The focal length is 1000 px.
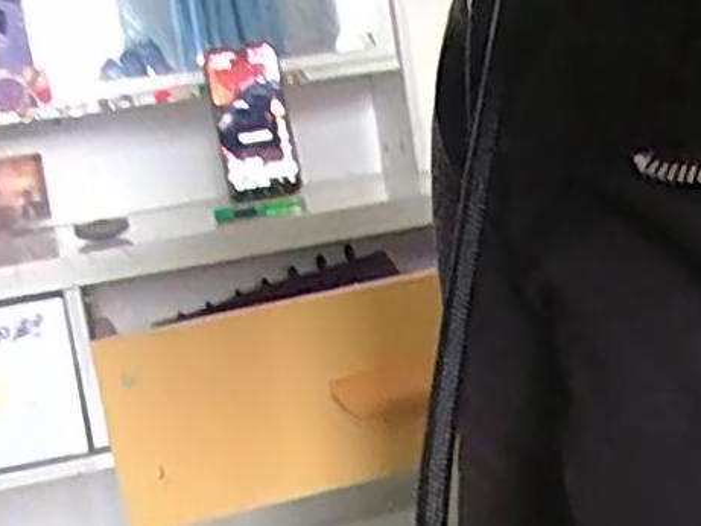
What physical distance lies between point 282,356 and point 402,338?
0.258 feet

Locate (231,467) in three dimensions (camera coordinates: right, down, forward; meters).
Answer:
(-0.074, 0.128, 0.622)

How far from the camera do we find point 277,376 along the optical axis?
62.4 cm

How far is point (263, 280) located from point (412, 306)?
222 millimetres

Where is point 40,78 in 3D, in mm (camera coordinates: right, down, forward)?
(-307, -183, 980)

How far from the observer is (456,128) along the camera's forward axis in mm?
318

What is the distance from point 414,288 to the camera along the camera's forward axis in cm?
63.9

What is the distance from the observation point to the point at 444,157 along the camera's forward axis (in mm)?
316

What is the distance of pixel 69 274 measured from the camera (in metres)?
0.768

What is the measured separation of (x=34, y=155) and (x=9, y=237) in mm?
95

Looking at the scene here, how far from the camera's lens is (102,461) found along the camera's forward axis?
0.808 metres

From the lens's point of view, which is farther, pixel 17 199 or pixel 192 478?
pixel 17 199

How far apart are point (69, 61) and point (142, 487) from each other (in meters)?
0.534

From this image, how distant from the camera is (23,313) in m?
0.766

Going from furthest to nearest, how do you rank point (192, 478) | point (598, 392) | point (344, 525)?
point (344, 525), point (192, 478), point (598, 392)

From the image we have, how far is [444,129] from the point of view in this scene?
0.320 meters

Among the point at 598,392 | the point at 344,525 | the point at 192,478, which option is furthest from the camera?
the point at 344,525

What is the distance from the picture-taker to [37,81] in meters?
0.981

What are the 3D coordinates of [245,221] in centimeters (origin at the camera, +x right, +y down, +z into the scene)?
(-9.0, -3.6, 85.2)

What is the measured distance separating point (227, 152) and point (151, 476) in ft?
1.479

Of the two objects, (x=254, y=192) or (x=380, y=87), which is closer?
(x=254, y=192)

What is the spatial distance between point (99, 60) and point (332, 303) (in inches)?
21.40
